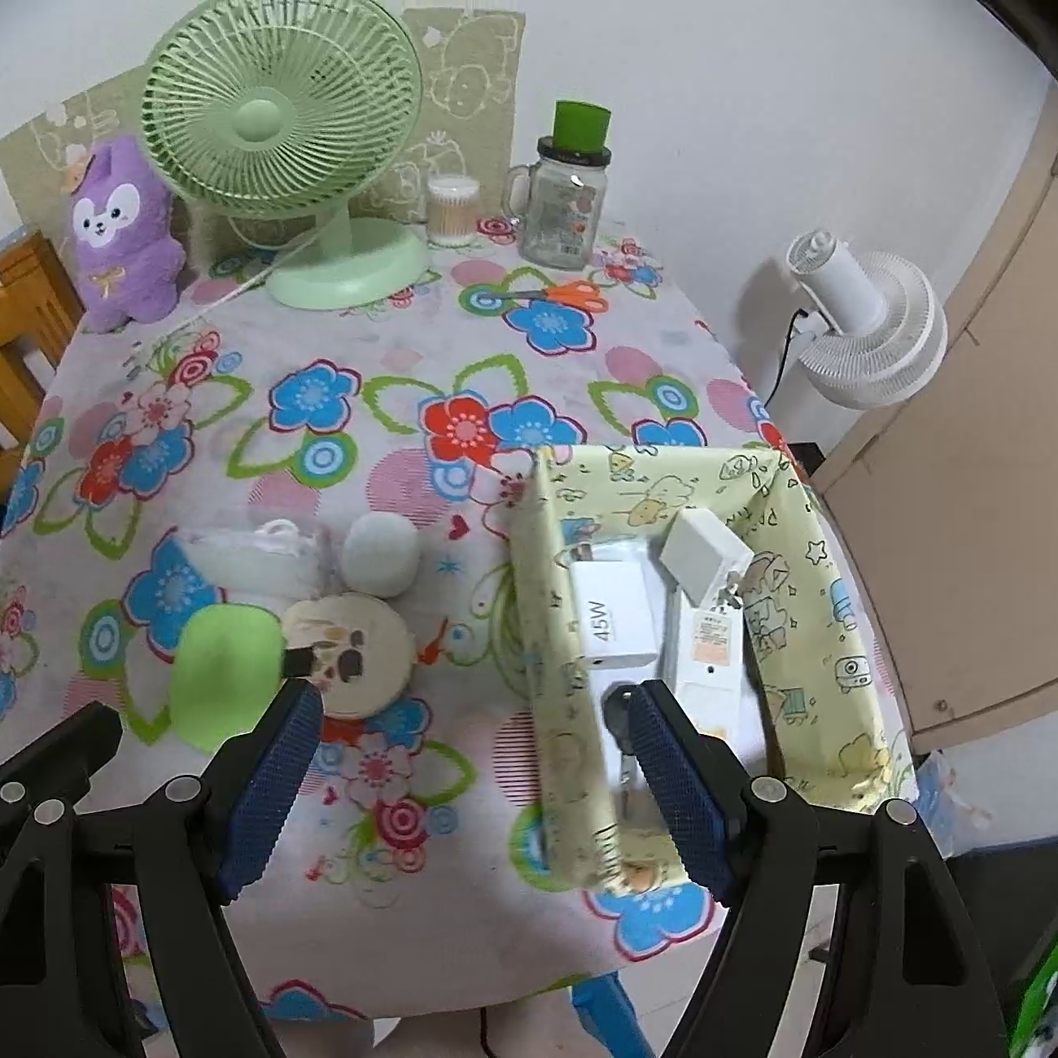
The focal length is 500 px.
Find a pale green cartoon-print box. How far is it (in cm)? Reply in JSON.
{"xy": [588, 494], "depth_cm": 25.2}
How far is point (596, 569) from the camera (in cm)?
27.2
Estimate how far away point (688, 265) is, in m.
0.635
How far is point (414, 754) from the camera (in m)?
0.259
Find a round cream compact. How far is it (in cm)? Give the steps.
Pixel: (362, 644)
Edges: (312, 671), (402, 621)
Apparent span = √((402 − 312)² + (671 − 621)²) = 103 px
Physical span ≈ 6.0 cm
Depth = focal length × physical span ÷ apparent span = 500 × 6.0 ÷ 103 = 29.1 cm
